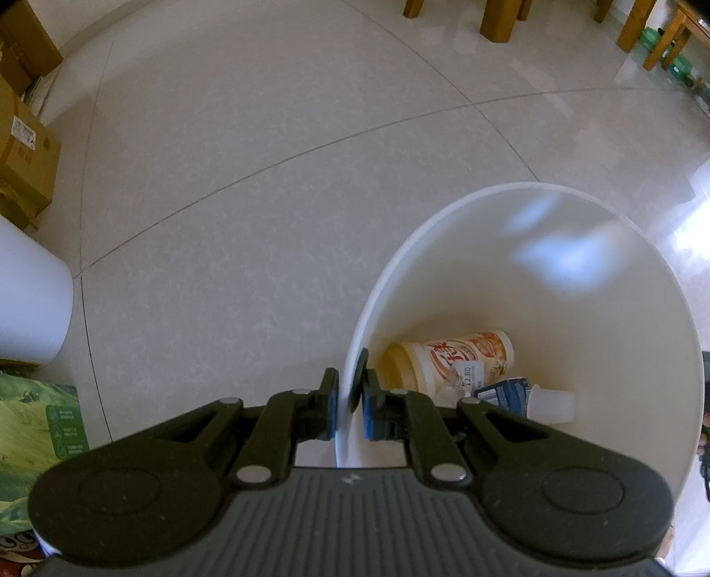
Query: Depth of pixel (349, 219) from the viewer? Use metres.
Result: 0.437 m
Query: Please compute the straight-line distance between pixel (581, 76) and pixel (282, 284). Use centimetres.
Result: 95.0 cm
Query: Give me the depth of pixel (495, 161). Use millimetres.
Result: 475 mm
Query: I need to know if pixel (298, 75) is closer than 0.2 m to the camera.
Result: no
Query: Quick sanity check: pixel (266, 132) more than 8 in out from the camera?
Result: yes
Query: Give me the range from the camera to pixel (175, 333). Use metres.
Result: 0.392 m
